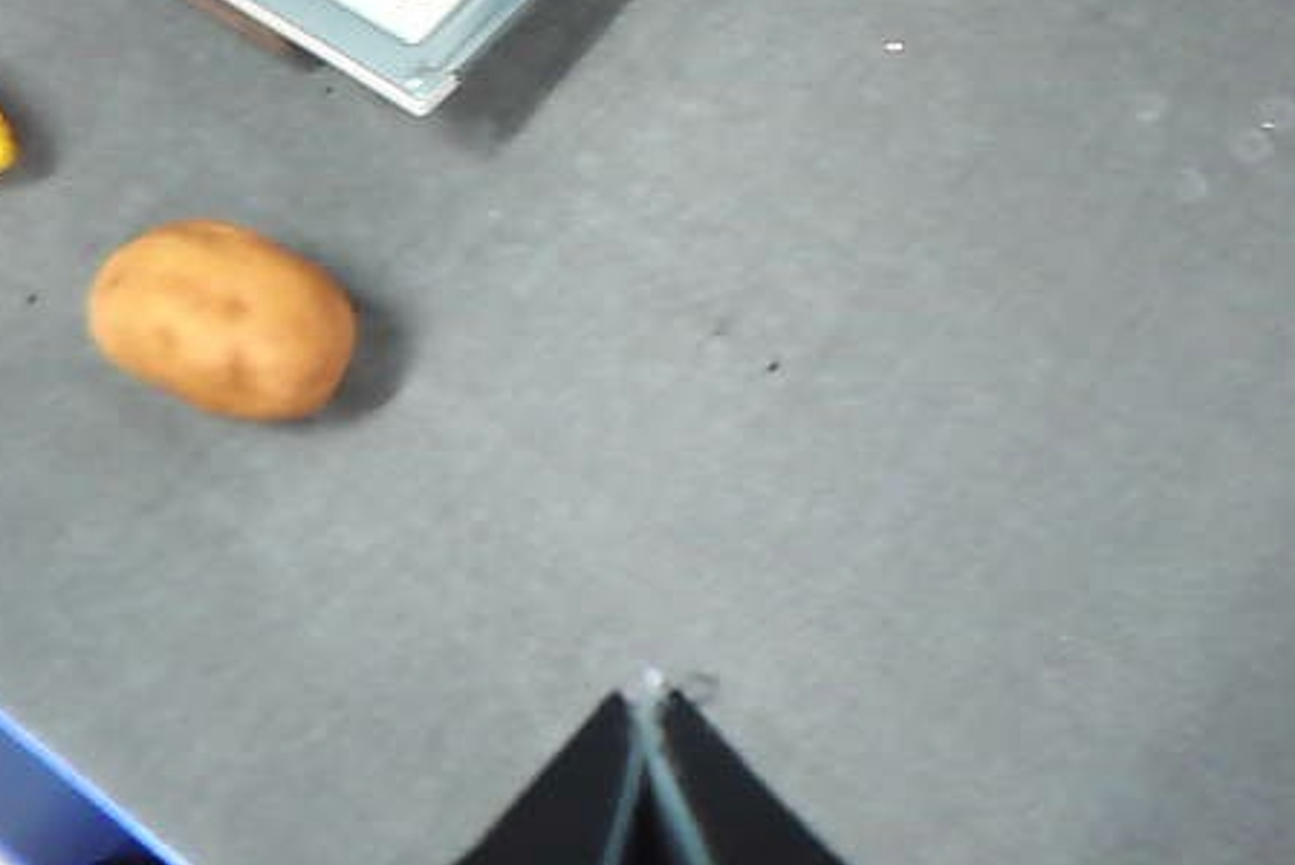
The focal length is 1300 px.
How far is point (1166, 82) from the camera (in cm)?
53.0
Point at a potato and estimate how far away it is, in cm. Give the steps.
Location: (212, 313)
Edges: (108, 263), (341, 374)
Size in the image = sqrt((341 - 108)^2 + (374 - 263)^2) = 258 px
True size ≈ 8.5 cm
Distance from the camera = focal length * true size / size in the image = 1300 * 8.5 / 258 = 42.8 cm
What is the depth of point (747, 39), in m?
0.540
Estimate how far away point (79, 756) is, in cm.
42.4
